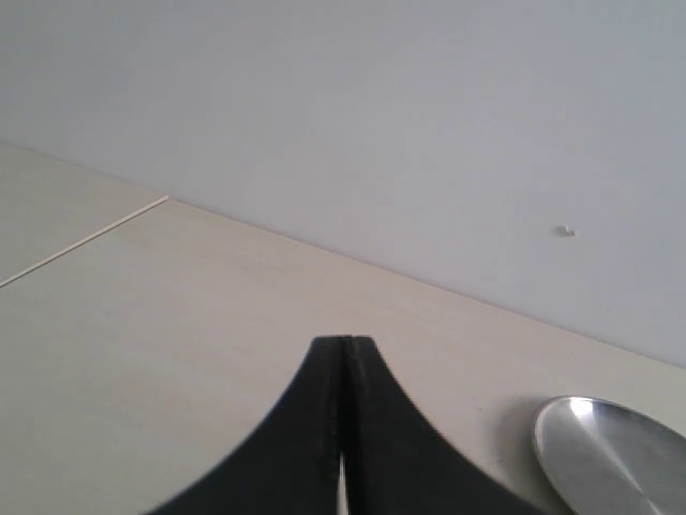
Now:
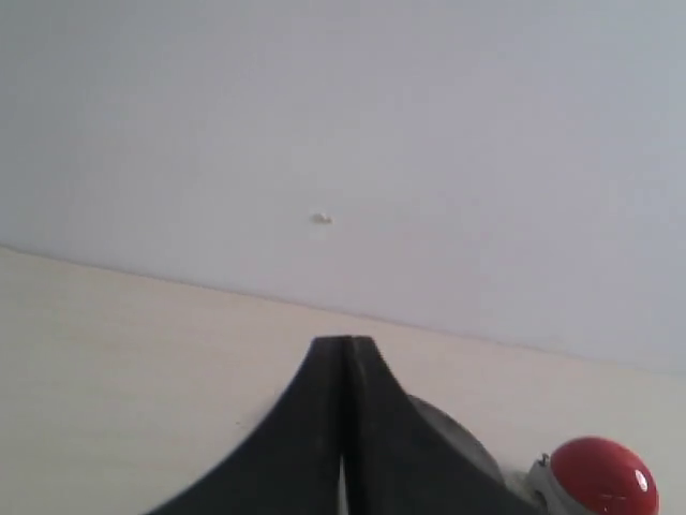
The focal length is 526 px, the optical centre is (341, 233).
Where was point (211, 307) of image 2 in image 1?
[448, 306]
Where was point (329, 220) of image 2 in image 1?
[572, 233]
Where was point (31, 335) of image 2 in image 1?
[309, 304]
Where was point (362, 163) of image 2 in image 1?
[617, 176]
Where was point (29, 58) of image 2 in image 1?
[325, 84]
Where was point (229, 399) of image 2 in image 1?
[469, 386]
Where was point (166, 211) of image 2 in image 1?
[415, 215]
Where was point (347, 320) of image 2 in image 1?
[585, 341]
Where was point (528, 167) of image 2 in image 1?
out of view
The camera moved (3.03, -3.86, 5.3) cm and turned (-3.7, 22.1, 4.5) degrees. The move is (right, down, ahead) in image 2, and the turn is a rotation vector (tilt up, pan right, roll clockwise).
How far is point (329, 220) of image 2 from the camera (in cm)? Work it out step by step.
Same point in image 1: (572, 233)
Lens distortion: small
Without the rotation = (572, 233) rotated by (3.7, -22.1, -4.5) degrees = (354, 191)
Disparity in y = 191 - 220 = -29 px
Pixels from centre = 191 - 233 = -42 px
Depth = (focal length × move down - pixels from centre × move ahead) / disparity = (526 × (-3.86) - (-42) × 5.3) / (-29) = (-2030.36 - (-222.6)) / (-29) = -1807.76 / (-29) = 62.3 cm
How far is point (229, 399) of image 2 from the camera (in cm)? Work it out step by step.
Same point in image 1: (469, 386)
Lens distortion: small
Without the rotation = (469, 386) rotated by (3.7, -22.1, -4.5) degrees = (273, 344)
Disparity in y = 344 - 399 = -55 px
Pixels from centre = 344 - 233 = 111 px
Depth = (focal length × move down - pixels from centre × move ahead) / disparity = (526 × (-3.86) - 111 × 5.3) / (-55) = (-2030.36 - 588.3) / (-55) = -2618.66 / (-55) = 47.6 cm
